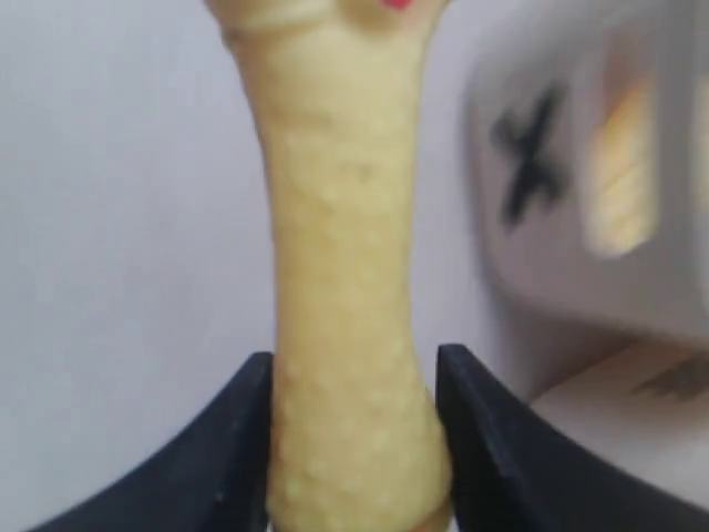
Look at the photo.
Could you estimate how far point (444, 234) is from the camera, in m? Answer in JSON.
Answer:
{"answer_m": 0.291}
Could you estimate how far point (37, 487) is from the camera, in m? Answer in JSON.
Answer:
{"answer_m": 0.231}
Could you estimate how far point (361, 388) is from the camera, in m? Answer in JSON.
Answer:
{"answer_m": 0.081}
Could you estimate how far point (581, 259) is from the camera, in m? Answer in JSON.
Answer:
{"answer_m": 0.225}
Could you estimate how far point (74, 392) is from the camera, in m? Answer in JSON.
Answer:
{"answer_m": 0.236}
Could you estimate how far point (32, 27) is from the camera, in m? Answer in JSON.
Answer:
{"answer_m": 0.221}
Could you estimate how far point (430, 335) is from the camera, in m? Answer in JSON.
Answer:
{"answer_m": 0.289}
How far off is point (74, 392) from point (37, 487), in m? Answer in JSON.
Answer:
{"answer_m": 0.041}
